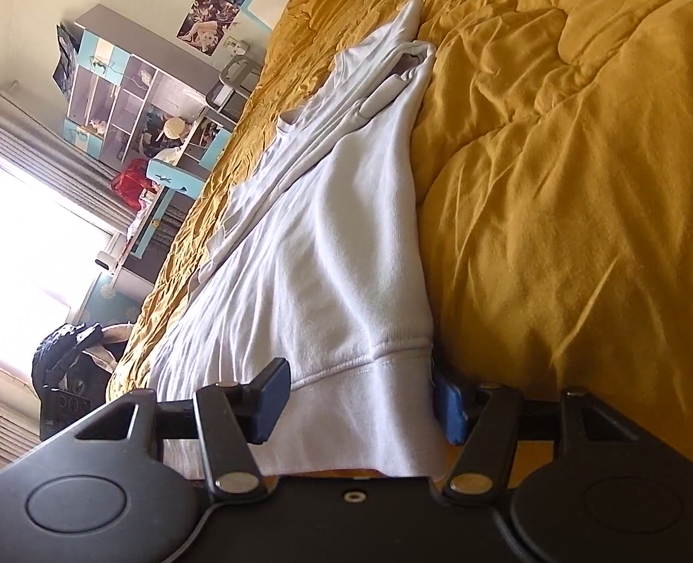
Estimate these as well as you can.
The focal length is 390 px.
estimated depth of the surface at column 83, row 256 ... 2.49 m
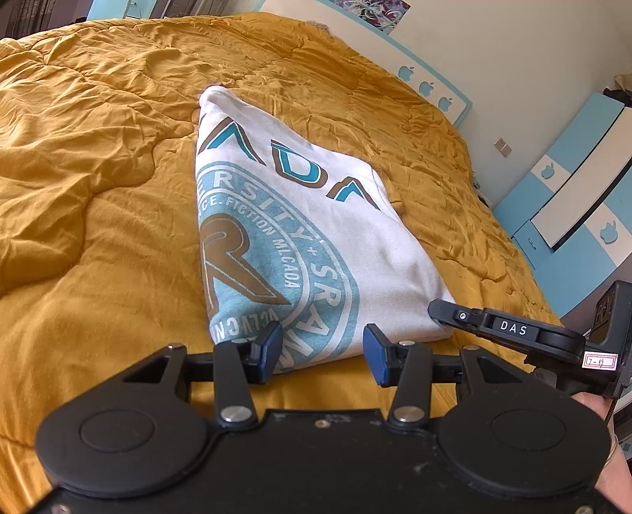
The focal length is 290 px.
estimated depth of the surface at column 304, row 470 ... 0.05 m
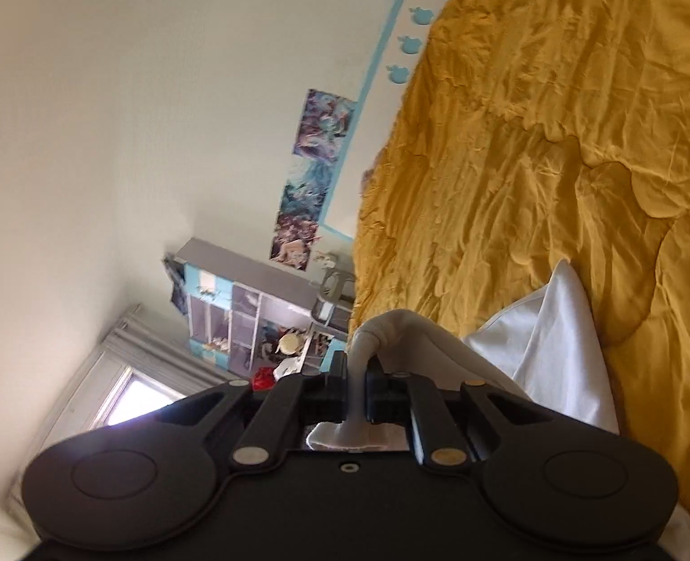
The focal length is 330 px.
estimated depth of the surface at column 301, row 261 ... 2.33 m
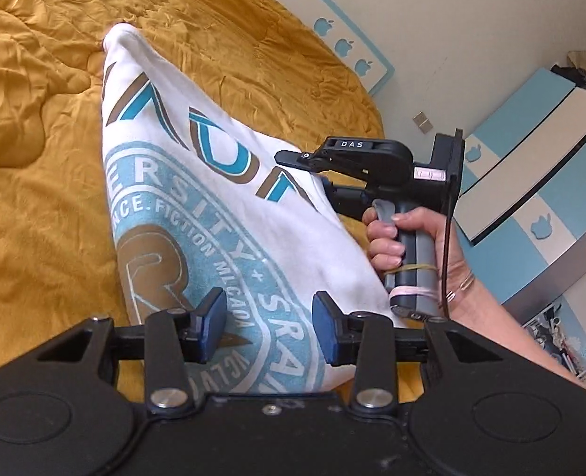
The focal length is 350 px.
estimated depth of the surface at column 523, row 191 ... 1.78 m
